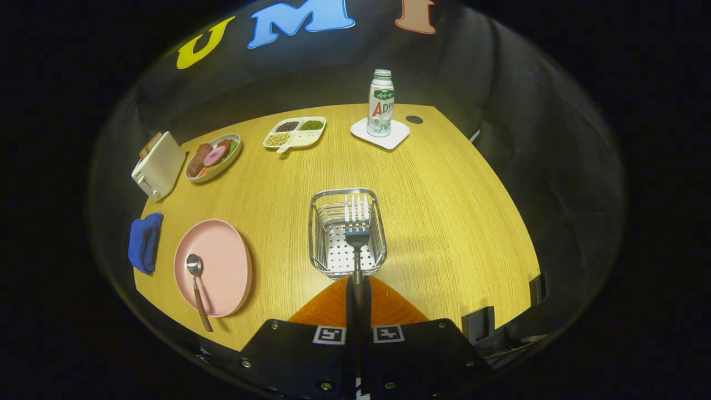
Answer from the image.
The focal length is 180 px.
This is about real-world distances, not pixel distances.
Quick check: how far is point column 458, row 183 from point column 215, row 238?
Answer:
Roughly 501 millimeters in a straight line.
Is point column 230, row 194 less than 700 millimeters from the camera? Write 1 for yes and 0 for no.
Answer:
1
Determine whether point column 418, row 153 is located at a distance greater than 920 millimeters from the camera. Write 1 for yes and 0 for no.
Answer:
0
I want to know how far point column 458, row 183 is from the camera.
Answer:
Estimated at 343 millimeters.
Point column 461, row 95 or point column 289, row 325: which one is farther away from the camera?
Answer:
Point column 461, row 95 is the farther one.
How far would I have to move to get from point column 230, row 194 to point column 418, row 153 in a straight line?
Answer:
I'd say 446 millimeters.
From this vantage point, how far off is point column 215, row 238?
Answer:
I'd say 255 millimeters.
Depth of point column 368, row 292 from the viewer?
Answer:
Approximately 111 millimeters.
